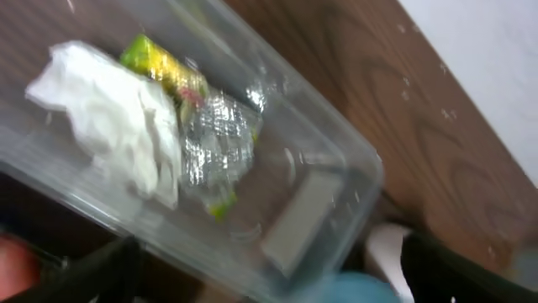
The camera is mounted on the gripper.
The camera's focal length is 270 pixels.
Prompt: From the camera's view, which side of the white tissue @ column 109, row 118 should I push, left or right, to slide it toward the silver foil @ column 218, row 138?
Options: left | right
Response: left

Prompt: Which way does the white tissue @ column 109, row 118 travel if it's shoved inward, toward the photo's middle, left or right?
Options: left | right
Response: right

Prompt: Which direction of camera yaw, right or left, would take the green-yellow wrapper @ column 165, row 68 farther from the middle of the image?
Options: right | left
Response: right

